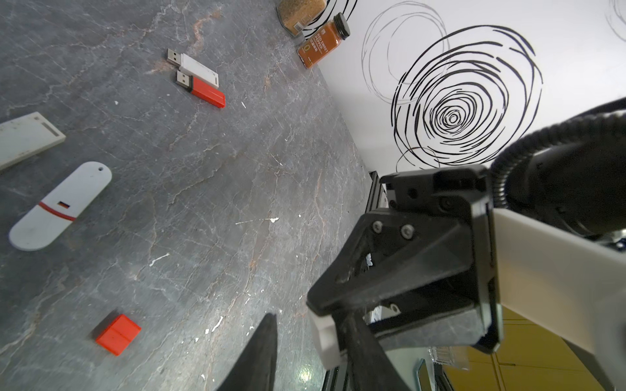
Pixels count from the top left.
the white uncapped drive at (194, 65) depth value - 0.240 metres
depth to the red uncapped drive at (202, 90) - 0.239 metres
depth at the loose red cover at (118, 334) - 0.138 metres
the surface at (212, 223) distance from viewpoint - 0.217 metres
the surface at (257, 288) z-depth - 0.239 metres
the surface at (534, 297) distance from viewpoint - 0.106 metres
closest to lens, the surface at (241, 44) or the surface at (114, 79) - the surface at (114, 79)
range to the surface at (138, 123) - 0.186 metres
